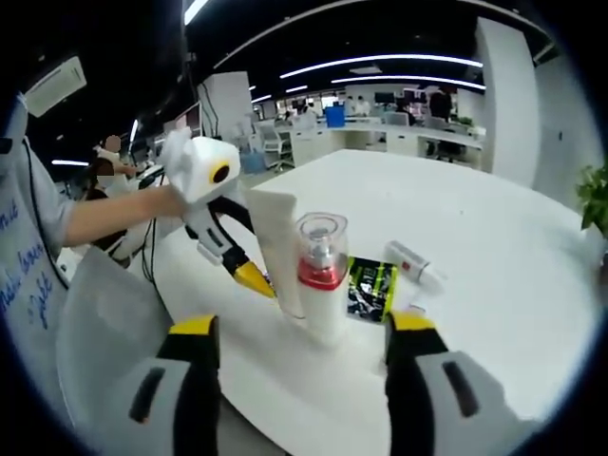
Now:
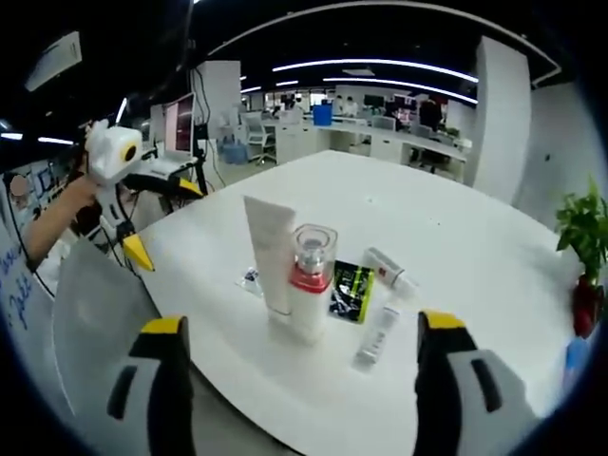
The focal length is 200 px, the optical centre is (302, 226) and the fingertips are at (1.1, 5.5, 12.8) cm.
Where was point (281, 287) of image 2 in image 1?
[293, 287]
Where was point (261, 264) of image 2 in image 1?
[269, 263]
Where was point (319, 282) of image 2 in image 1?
[331, 278]
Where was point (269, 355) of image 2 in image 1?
[284, 364]
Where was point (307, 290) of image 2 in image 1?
[318, 287]
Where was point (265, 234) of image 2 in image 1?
[269, 228]
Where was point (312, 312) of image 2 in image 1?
[326, 312]
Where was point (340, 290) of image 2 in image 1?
[361, 289]
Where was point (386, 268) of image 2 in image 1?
[409, 262]
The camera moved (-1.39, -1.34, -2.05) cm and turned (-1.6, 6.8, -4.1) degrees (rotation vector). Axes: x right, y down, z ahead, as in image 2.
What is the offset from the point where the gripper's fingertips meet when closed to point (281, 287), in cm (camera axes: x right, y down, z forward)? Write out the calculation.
In image 1: (293, 287)
Lens distortion: small
Corrected for the turn = (293, 287) rotated by (1.6, -6.8, 4.1) degrees = (265, 280)
Shift in x = 265 − 281 = -16 px
Pixels from centre = 265 − 302 = -37 px
Depth = (focal length × move right − pixels from centre × move ahead) ÷ shift = (200 × (-1.39) − (-37) × (-2.05)) ÷ (-16) = (-278 − 75.85) ÷ (-16) = -353.85 ÷ (-16) = 22.1 cm
Right of the camera ≈ -2.4 cm
Down from the camera ≈ 7.0 cm
Offset = (right, down, depth) − fingertips = (-2.4, 7.0, 22.1) − (1.1, 5.5, 12.8) = (-3.5, 1.5, 9.3) cm
If I closed now, would that point be between the fingertips? no
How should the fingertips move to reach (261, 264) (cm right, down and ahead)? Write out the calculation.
In image 1: (269, 263)
Lens distortion: small
Corrected for the turn = (269, 263) rotated by (1.6, -6.8, 4.1) degrees = (242, 255)
Shift in x = 242 − 261 = -19 px
Pixels from centre = 242 − 302 = -60 px
Depth = (focal length × move right − pixels from centre × move ahead) ÷ shift = (200 × (-1.39) − (-60) × (-2.05)) ÷ (-19) = (-278 − 123) ÷ (-19) = -401 ÷ (-19) = 21.1 cm
Right of the camera = (x − centre x) × depth ÷ focal length = (261 − 302) × 21.1 ÷ 200 = -4.3 cm
Down from the camera = (y − centre y) × depth ÷ focal length = (264 − 226) × 21.1 ÷ 200 = 4.0 cm
Offset = (right, down, depth) − fingertips = (-4.3, 4.0, 21.1) − (1.1, 5.5, 12.8) = (-5.4, -1.5, 8.3) cm
If I closed now, would that point be between the fingertips? no
